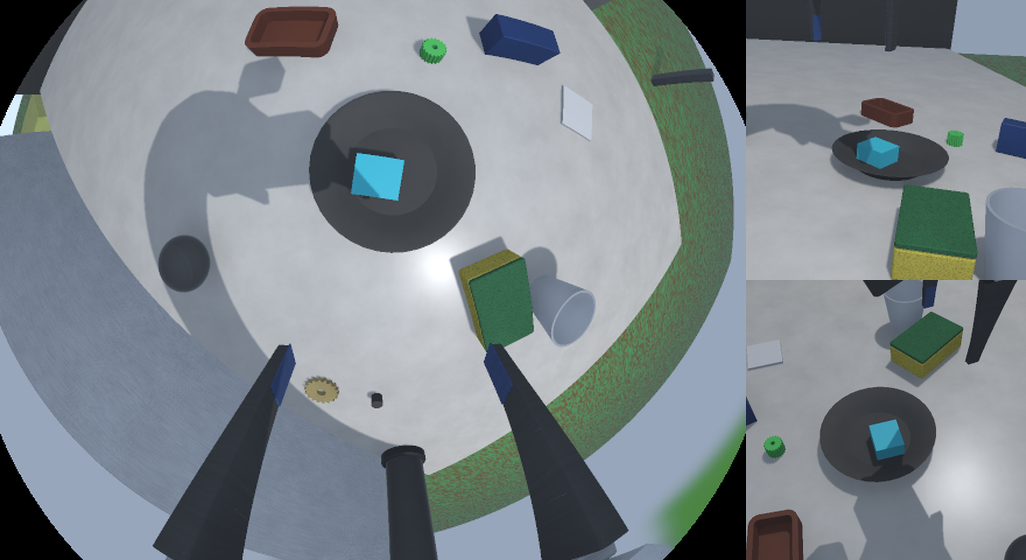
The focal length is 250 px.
Query: Judge whether the plate at (424, 172) lies more than 100 millimetres away from the camera. Format: JSON
Result: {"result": true}
Query: Say how much deeper the cup at (570, 316) sits than the block at (376, 176). (Unit: millimetres) Format: JSON
Result: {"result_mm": 41}
Query: How far is the sponge at (499, 297) from me, looking through this camera (millimetres)? Format: JSON
Result: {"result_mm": 248}
Query: Which is closest to the camera between the ball at (183, 264) and the gear at (324, 385)? Format: JSON
Result: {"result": "ball"}
Query: Camera distance of the spot at (619, 245) (millimetres)? Format: JSON
Result: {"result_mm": 265}
